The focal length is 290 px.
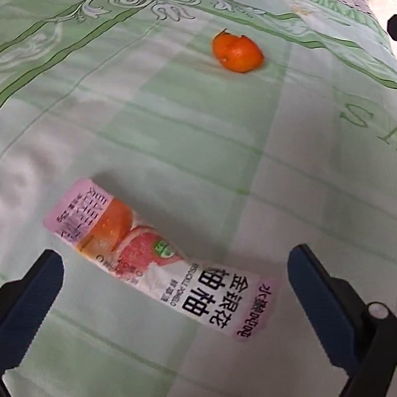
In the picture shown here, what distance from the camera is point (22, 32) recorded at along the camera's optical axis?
276 millimetres

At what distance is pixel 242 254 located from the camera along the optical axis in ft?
0.60

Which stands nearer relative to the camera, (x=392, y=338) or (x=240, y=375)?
(x=392, y=338)

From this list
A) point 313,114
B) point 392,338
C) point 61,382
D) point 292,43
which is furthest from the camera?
point 292,43

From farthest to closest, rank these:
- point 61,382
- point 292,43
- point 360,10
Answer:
point 360,10 > point 292,43 > point 61,382

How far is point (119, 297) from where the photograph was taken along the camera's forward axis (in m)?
0.15

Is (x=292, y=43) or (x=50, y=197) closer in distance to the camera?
(x=50, y=197)

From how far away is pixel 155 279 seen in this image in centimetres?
15.5

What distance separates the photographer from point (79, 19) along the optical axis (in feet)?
1.02

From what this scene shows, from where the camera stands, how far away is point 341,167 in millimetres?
240

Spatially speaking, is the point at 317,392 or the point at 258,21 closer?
the point at 317,392

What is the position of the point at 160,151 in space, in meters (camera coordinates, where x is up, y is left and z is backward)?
(0.036, 0.028, -0.216)

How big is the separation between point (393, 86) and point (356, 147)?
0.690ft

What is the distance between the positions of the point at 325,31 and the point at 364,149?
0.29m

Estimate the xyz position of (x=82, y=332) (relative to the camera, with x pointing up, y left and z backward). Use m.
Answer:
(-0.074, 0.061, -0.137)

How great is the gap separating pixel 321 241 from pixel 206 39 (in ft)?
0.90

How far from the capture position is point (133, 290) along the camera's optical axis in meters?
0.16

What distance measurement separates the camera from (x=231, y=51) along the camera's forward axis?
0.28m

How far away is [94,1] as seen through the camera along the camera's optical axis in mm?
348

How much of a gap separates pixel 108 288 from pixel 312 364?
0.13 metres

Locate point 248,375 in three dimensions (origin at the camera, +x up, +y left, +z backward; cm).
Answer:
(-10.2, -3.0, -14.4)

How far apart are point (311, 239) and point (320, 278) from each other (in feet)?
0.38

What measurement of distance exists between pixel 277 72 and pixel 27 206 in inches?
11.49
